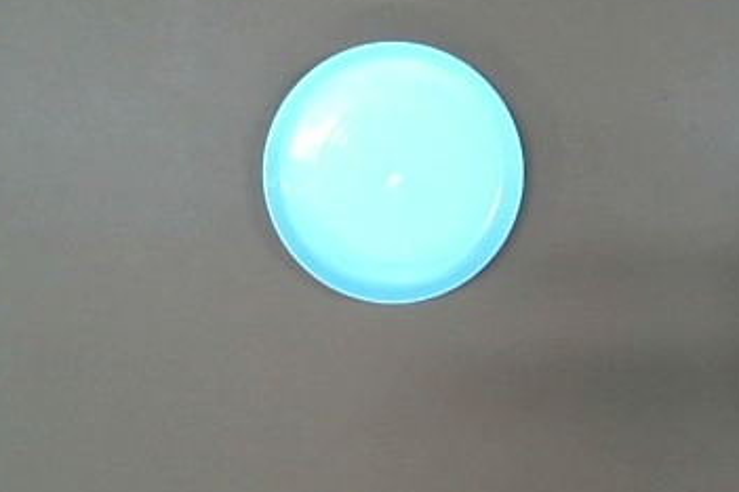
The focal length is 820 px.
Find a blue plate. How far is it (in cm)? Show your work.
Pixel: (394, 148)
Opposite edges: (264, 173), (523, 173)
Size in pixels = 523 - 264 = 259 px
True size ~ 18.6 cm
Distance = focal length * true size / size in pixels = 820 * 18.6 / 259 = 58.9 cm
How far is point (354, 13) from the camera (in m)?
0.587
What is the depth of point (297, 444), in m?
0.620
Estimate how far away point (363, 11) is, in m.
0.587
